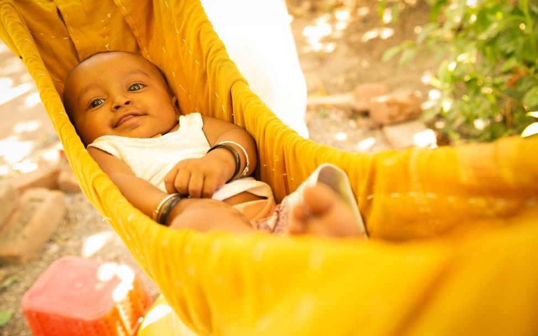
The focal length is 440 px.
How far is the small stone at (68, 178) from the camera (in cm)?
259.2
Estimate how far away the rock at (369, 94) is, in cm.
280.5
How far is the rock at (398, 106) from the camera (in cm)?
261.7
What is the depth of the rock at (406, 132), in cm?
251.6
